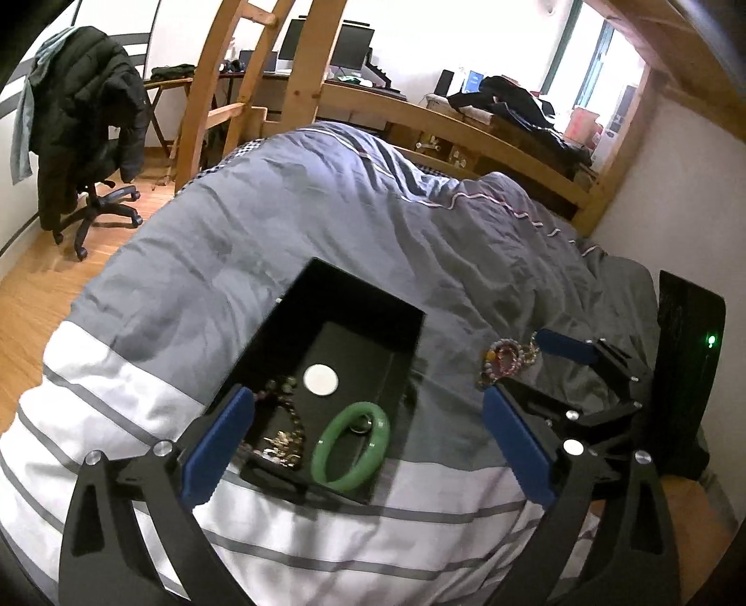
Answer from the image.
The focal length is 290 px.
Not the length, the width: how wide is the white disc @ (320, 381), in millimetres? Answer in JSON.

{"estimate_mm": 33}

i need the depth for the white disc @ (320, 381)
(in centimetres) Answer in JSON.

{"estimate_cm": 25.3}

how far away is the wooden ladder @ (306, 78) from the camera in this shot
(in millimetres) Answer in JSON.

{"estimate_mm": 576}

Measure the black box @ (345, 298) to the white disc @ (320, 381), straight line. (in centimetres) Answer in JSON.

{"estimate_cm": 8.2}

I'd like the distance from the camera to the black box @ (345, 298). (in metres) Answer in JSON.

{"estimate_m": 0.276}

